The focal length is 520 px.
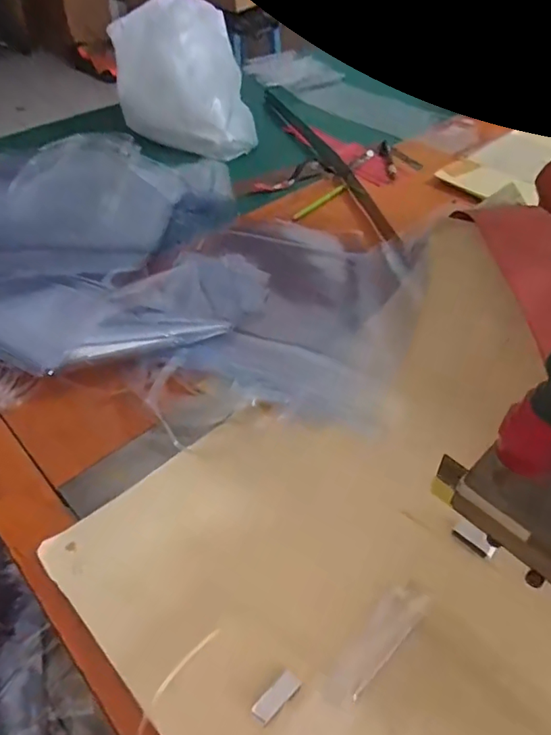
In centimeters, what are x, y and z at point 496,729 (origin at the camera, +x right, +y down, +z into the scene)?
(13.1, 21.4, 31.6)

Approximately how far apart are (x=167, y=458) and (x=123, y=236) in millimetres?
348

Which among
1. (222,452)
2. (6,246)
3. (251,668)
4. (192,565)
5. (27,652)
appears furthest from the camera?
(27,652)

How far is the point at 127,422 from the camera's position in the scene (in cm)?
46.9

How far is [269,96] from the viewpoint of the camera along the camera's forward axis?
1.044 metres

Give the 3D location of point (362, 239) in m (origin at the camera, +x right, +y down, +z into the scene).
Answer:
(0.119, -0.175, 0.707)

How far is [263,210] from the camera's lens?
739 millimetres

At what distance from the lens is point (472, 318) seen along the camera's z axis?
0.530 metres

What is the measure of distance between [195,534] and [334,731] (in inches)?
6.31

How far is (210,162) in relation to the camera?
81.0 centimetres

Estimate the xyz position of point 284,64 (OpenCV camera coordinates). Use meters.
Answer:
(0.022, -0.729, 1.233)

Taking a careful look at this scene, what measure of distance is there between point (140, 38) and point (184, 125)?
0.490ft

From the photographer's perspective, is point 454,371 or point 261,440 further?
point 454,371

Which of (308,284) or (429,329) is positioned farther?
(308,284)

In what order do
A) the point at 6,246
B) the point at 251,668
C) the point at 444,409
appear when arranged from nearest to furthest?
1. the point at 251,668
2. the point at 444,409
3. the point at 6,246

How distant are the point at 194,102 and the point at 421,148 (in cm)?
39.7

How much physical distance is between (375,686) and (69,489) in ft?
0.886

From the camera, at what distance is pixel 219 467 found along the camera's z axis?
43.9 cm

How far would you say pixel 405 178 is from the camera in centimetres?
81.9

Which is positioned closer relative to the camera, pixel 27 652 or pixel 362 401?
pixel 362 401

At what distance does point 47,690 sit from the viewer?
102.0 cm

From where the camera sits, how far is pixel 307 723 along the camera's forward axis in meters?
0.313

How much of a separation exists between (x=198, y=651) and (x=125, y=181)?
0.587 m
